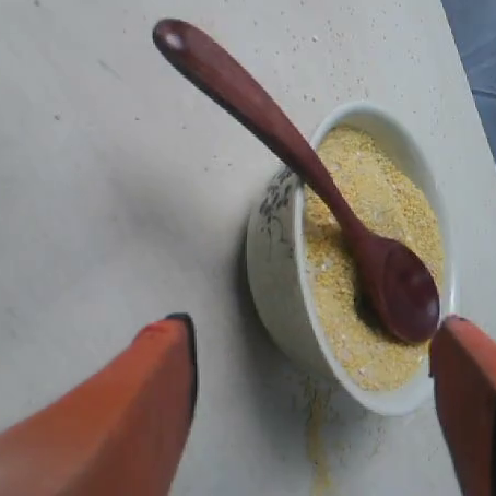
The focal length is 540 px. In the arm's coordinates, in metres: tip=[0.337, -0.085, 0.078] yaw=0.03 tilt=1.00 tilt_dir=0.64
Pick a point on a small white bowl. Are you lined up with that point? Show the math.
Small white bowl: at (275, 247)
Going straight down, the gripper lands at: (96, 333)
Gap right in the picture: about 0.041 m
Gap up in the picture: about 0.028 m
Picture right, in the arm's axes = (cos(yaw), sin(yaw)) = (cos(0.03), sin(0.03)) = (1.000, 0.030)
Picture up, in the arm's axes = (-sin(yaw), cos(yaw)) = (-0.030, 1.000)
Move = gap right * picture right + gap up * picture up = 0.041 * (1.000, 0.030) + 0.028 * (-0.030, 1.000) = (0.040, 0.029) m
Goal = tip + move = (0.337, -0.085) + (0.040, 0.029) = (0.377, -0.056) m
Distance to move = sqrt(0.040^2 + 0.029^2) = 0.049 m
Lined up (within 0.02 m)? 0.049 >= 0.02, so no
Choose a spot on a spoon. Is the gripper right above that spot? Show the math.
Spoon: at (399, 287)
Going straight down, the gripper lands at: (96, 333)
Gap right in the picture: about 0.105 m
Gap up in the picture: about 0.014 m
Picture right, in the arm's axes = (cos(yaw), sin(yaw)) = (cos(0.03), sin(0.03)) = (1.000, 0.030)
Picture up, in the arm's axes = (-sin(yaw), cos(yaw)) = (-0.030, 1.000)
Move = gap right * picture right + gap up * picture up = 0.105 * (1.000, 0.030) + 0.014 * (-0.030, 1.000) = (0.105, 0.017) m
Goal = tip + move = (0.337, -0.085) + (0.105, 0.017) = (0.442, -0.068) m
Distance to move = sqrt(0.105^2 + 0.017^2) = 0.106 m
Lined up (within 0.02 m)? 0.106 >= 0.02, so no
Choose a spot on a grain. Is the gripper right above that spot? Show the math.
Grain: at (382, 196)
Going straight down, the gripper lands at: (96, 333)
Gap right in the picture: about 0.111 m
Gap up in the picture: about 0.056 m
Picture right, in the arm's axes = (cos(yaw), sin(yaw)) = (cos(0.03), sin(0.03)) = (1.000, 0.030)
Picture up, in the arm's axes = (-sin(yaw), cos(yaw)) = (-0.030, 1.000)
Move = gap right * picture right + gap up * picture up = 0.111 * (1.000, 0.030) + 0.056 * (-0.030, 1.000) = (0.109, 0.059) m
Goal = tip + move = (0.337, -0.085) + (0.109, 0.059) = (0.446, -0.026) m
Distance to move = sqrt(0.109^2 + 0.059^2) = 0.124 m
Lined up (within 0.02 m)? 0.124 >= 0.02, so no
